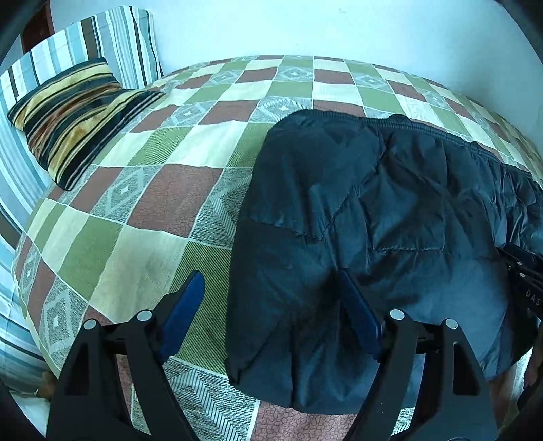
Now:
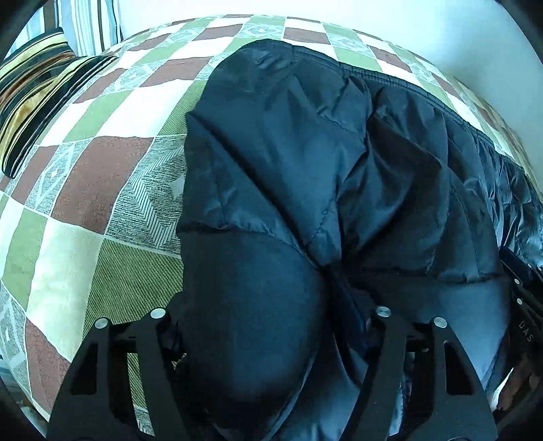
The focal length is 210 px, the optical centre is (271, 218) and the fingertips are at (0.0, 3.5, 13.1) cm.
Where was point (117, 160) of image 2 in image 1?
[192, 184]
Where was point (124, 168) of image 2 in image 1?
[200, 190]
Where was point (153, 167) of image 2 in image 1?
[228, 190]
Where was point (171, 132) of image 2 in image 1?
[238, 165]
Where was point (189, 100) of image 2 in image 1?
[248, 140]
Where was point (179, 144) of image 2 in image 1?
[246, 174]
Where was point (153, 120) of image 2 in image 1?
[219, 154]
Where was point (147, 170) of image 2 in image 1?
[224, 192]
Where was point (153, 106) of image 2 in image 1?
[215, 142]
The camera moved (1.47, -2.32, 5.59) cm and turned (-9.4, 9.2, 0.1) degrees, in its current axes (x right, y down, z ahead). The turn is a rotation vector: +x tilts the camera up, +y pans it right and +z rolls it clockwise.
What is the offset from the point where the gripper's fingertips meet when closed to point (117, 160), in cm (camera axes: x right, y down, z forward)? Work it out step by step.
Match in image 1: (192, 184)
Lens distortion: too large to triangulate
Depth ~ 15.0 cm
Right of the camera ~ -14.3 cm
Down from the camera ~ -5.4 cm
From the fingertips = (right, down, depth) - fingertips = (-14.3, -5.4, 15.0) - (0.0, 3.5, 13.1) = (-14.3, -8.9, 1.9) cm
Between the fingers? no
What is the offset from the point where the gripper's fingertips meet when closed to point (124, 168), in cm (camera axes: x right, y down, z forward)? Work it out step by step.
Match in image 1: (200, 190)
Lens distortion: too large to triangulate
Depth ~ 14.6 cm
Right of the camera ~ -12.8 cm
Down from the camera ~ -4.4 cm
From the fingertips = (right, down, depth) - fingertips = (-12.8, -4.4, 14.6) - (0.0, 3.5, 13.1) = (-12.8, -7.9, 1.5) cm
Between the fingers? no
